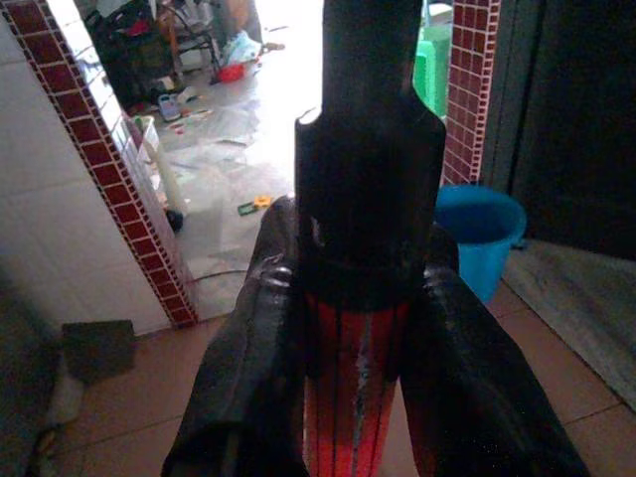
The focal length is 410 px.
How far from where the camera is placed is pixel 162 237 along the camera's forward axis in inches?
39.76

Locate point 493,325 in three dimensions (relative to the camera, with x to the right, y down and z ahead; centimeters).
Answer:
(2.8, 1.5, 6.7)

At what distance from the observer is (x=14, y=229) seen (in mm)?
883

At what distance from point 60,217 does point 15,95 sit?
0.261 meters

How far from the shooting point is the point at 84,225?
0.910 meters

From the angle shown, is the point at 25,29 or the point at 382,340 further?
the point at 25,29

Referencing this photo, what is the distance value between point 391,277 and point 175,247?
1137mm

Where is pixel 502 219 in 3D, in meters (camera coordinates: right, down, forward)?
(0.460, -0.045, 1.031)

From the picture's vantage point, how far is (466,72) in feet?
3.490

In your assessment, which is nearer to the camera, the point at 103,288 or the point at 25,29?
the point at 25,29

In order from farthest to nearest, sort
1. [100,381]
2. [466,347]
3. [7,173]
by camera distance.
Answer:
1. [100,381]
2. [7,173]
3. [466,347]

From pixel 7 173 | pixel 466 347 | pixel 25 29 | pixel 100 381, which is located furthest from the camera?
pixel 100 381

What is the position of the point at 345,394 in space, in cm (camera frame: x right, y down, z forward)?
(0.5, 3.2, 8.2)

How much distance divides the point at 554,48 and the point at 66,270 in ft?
4.168

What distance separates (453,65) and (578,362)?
0.809 meters

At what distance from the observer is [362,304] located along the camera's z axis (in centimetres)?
6.7

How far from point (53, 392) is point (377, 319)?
44.15 inches

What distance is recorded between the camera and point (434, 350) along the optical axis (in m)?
0.065

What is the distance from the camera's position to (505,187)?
46.65 inches

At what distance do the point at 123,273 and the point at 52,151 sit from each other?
12.96 inches

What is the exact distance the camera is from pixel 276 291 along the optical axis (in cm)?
7.1

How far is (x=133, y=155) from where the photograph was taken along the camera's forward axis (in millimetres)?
952

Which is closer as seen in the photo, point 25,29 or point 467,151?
point 25,29
